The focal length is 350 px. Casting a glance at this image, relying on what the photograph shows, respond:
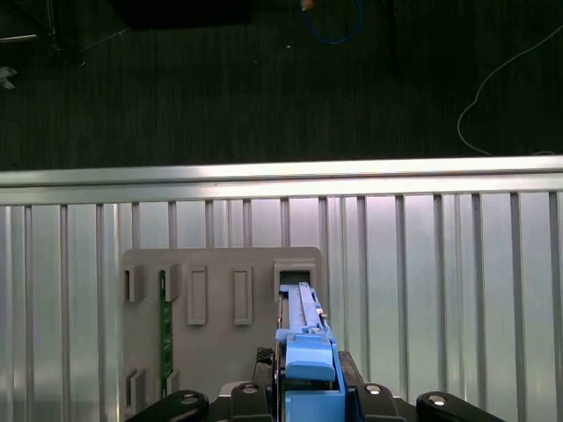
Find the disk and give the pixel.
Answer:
(301,317)

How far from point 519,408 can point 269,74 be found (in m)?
1.117

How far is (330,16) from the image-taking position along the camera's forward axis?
119.3 cm

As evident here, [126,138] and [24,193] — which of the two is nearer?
[24,193]

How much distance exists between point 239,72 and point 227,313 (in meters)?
1.031

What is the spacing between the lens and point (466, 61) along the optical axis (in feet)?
3.883

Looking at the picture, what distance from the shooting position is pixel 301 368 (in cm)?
11.7

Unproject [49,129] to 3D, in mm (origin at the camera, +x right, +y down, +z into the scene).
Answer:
(-822, -303, 1220)

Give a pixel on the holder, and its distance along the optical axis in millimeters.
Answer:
[221, 300], 354 millimeters

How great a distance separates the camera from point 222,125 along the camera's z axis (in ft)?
3.917

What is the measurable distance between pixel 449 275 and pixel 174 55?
1.177 m

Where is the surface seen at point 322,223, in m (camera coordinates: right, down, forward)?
(0.042, 0.009, 0.363)

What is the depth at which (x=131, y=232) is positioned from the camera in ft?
1.201

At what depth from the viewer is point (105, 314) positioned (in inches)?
14.38

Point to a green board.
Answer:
(163, 326)

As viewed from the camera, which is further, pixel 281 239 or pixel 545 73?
pixel 545 73

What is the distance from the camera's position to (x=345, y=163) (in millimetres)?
364

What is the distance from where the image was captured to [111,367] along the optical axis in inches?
14.35

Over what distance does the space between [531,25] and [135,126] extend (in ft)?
4.633
